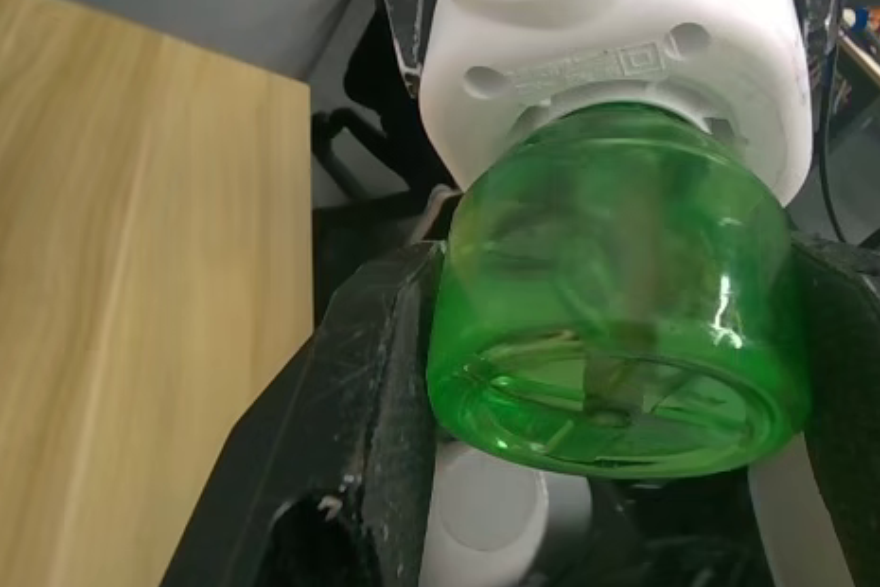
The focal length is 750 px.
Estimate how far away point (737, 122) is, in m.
0.099
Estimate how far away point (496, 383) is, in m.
0.086
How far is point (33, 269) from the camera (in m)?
0.338
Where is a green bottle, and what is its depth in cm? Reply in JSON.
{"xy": [617, 336], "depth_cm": 7.5}
